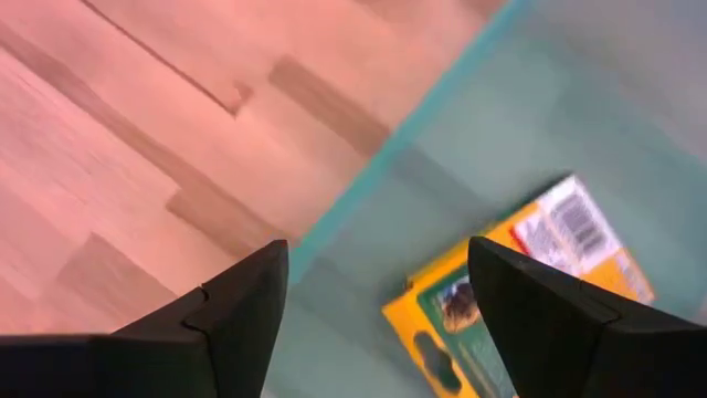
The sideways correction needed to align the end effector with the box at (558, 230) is 8 cm right.
